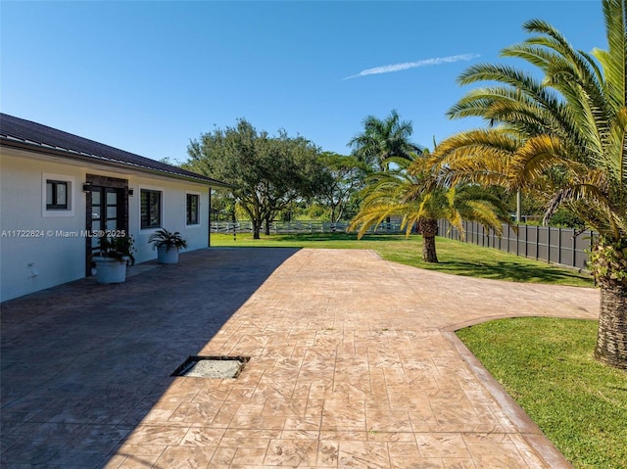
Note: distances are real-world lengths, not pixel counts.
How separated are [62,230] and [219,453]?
8.54 m

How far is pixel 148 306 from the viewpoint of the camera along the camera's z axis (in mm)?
7445

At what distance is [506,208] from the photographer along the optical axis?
13180mm

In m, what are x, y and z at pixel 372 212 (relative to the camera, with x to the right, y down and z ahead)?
(2.06, -0.75, 13.30)

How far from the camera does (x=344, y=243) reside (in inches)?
949

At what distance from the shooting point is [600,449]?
117 inches

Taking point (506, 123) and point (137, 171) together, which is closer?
point (506, 123)

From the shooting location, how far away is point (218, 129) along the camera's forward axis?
1214 inches

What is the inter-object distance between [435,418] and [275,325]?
3.36 meters

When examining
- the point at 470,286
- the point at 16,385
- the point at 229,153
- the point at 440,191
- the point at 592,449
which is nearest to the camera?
the point at 592,449

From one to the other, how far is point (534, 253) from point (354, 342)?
1448 cm

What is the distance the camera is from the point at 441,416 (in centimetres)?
346

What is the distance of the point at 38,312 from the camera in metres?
6.88

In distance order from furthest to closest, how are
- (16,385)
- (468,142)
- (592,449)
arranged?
(468,142), (16,385), (592,449)

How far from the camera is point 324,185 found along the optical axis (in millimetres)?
31109

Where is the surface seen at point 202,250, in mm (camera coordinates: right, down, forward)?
(-5290, 746, 18188)

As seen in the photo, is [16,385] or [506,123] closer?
[16,385]

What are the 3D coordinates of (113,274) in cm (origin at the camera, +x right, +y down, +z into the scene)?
(-496, 99, 947)

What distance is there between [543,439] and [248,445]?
238 cm

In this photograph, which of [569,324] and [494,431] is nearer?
[494,431]

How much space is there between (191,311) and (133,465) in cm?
453

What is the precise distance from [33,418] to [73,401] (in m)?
0.35

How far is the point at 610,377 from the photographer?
4.50m
